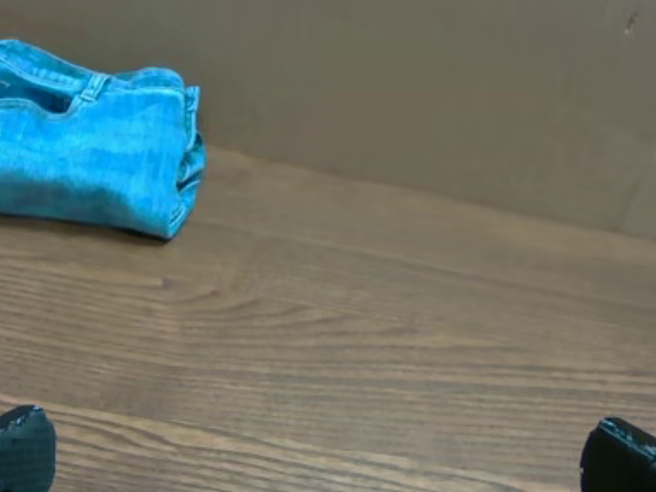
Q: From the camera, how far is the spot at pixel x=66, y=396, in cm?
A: 29.1
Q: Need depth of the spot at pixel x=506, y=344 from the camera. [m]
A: 0.417
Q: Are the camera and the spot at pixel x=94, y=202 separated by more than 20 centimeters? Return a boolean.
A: true
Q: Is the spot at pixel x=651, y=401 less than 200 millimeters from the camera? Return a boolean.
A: false
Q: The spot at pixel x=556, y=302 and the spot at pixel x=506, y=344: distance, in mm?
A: 97
